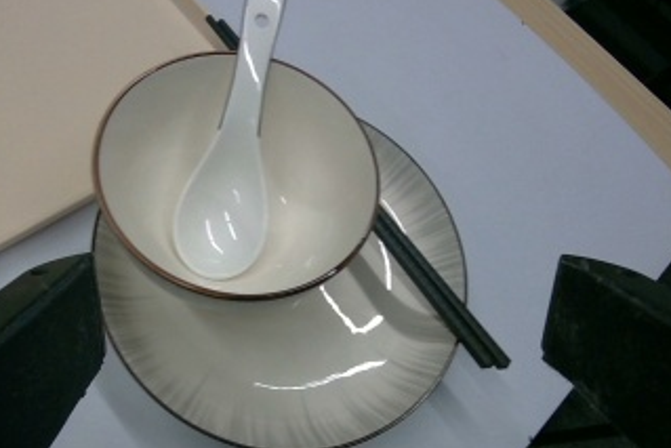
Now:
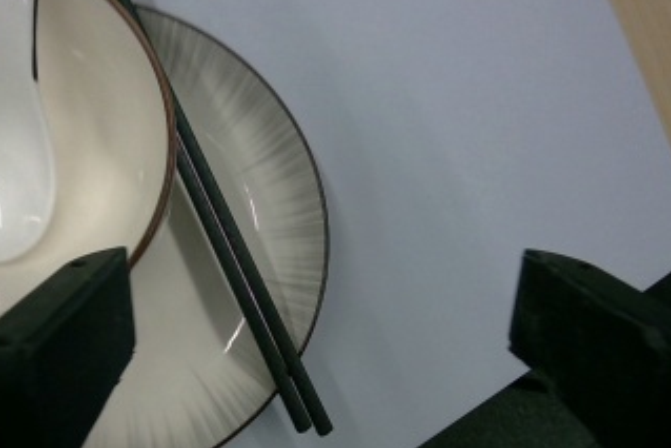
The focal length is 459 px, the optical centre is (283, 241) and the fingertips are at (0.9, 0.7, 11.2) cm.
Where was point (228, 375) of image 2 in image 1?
[410, 348]
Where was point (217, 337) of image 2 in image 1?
[390, 323]
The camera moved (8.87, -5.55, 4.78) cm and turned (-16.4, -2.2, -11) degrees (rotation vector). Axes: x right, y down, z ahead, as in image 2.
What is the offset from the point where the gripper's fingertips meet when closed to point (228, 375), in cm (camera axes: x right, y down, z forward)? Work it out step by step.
Same point in image 1: (410, 348)
Lens distortion: small
Corrected for the turn = (410, 348) rotated by (16.4, 2.2, 11) degrees = (415, 239)
Shift in x = 415 - 228 = 187 px
Pixels from centre = 415 - 283 = 132 px
Depth = (focal length * move right - pixels from centre * move ahead) / shift = (459 * 8.87 - 132 * 4.78) / 187 = (4071.33 - 630.96) / 187 = 3440.37 / 187 = 18.4 cm
Right of the camera = (x - centre x) * depth / focal length = (228 - 283) * 18.4 / 459 = -2.2 cm
Down from the camera = (y - centre y) * depth / focal length = (375 - 241) * 18.4 / 459 = 5.4 cm
Offset = (right, down, depth) - fingertips = (-2.2, 5.4, 18.4) - (0.9, 0.7, 11.2) = (-3.1, 4.7, 7.2) cm
Between the fingers? no
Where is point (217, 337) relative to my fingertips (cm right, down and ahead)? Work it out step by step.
Same point in image 1: (390, 323)
Lens distortion: small
Corrected for the turn = (390, 323) rotated by (16.4, 2.2, 11) degrees = (402, 212)
Shift in x = 402 - 217 = 185 px
Pixels from centre = 402 - 283 = 119 px
Depth = (focal length * move right - pixels from centre * move ahead) / shift = (459 * 8.87 - 119 * 4.78) / 185 = (4071.33 - 568.82) / 185 = 3502.51 / 185 = 18.9 cm
Right of the camera = (x - centre x) * depth / focal length = (217 - 283) * 18.9 / 459 = -2.7 cm
Down from the camera = (y - centre y) * depth / focal length = (337 - 241) * 18.9 / 459 = 4.0 cm
Offset = (right, down, depth) - fingertips = (-2.7, 4.0, 18.9) - (0.9, 0.7, 11.2) = (-3.6, 3.3, 7.7) cm
Between the fingers? no
